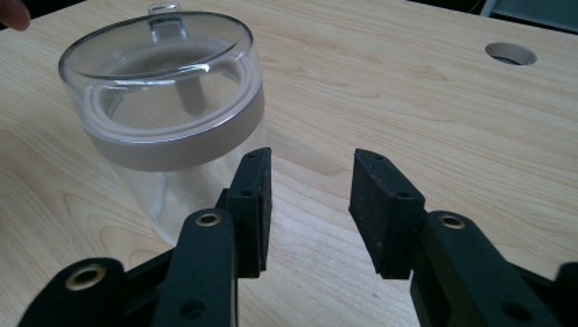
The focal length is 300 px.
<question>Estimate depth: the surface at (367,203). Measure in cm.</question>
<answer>8.7 centimetres.</answer>
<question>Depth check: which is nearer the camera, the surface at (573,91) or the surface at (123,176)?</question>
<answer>The surface at (123,176).</answer>
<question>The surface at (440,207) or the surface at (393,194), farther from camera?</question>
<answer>The surface at (440,207).</answer>
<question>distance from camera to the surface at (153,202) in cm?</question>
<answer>13.7 centimetres.</answer>
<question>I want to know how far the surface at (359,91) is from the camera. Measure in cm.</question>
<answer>27.6 centimetres.</answer>
